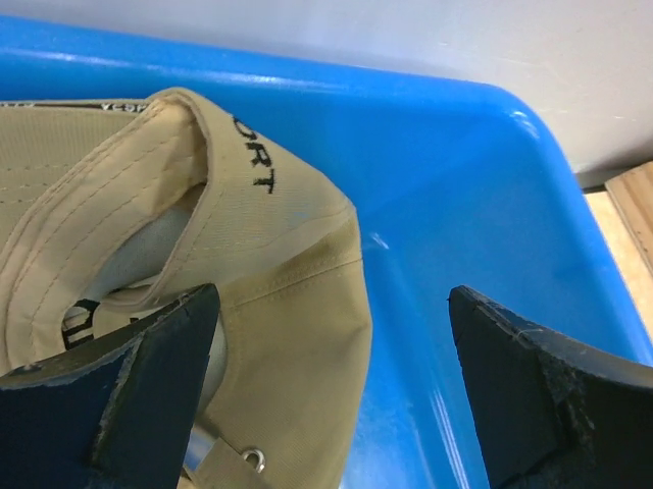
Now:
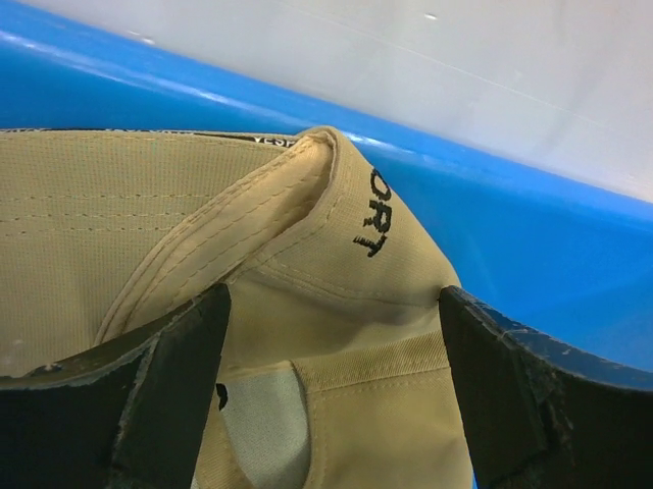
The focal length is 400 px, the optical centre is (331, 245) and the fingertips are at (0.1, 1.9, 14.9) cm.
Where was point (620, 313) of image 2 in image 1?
[456, 188]
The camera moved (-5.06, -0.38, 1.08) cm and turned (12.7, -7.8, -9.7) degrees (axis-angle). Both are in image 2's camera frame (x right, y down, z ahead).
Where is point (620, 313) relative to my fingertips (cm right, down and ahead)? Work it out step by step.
In image 1: (456, 188)
Lens distortion: small
Corrected for the turn = (456, 188) rotated by (-12.7, 7.8, 9.7) degrees = (519, 304)
Shift in x = 519 - 620 = -101 px
Pixels from centre = 519 - 331 = 188 px
Depth = (focal length × move right - pixels from centre × move ahead) / shift = (400 × (-5.06) - 188 × 1.08) / (-101) = (-2024 - 203.04) / (-101) = -2227.04 / (-101) = 22.0 cm
Right of the camera ≈ 16.2 cm
Down from the camera ≈ 3.8 cm
From the fingertips = (right, down, depth) - fingertips = (16.2, 3.8, 22.0) - (0.1, 1.9, 14.9) = (16.1, 1.9, 7.1) cm
Is that point where the fingertips would close? no
